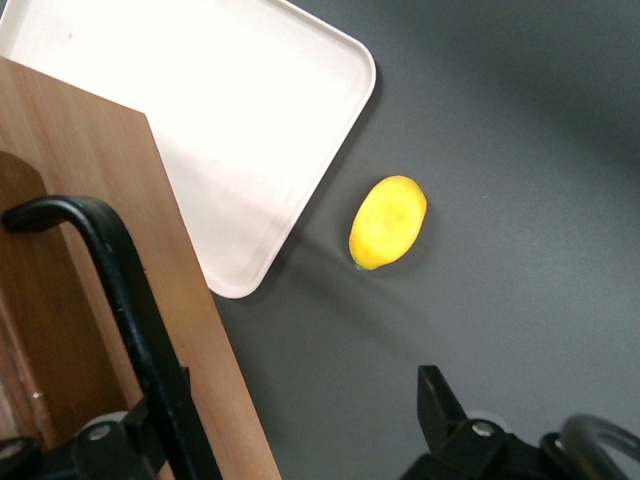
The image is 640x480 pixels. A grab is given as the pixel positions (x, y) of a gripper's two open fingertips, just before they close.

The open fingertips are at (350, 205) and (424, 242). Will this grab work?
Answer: Yes

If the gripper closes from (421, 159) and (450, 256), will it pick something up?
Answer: No

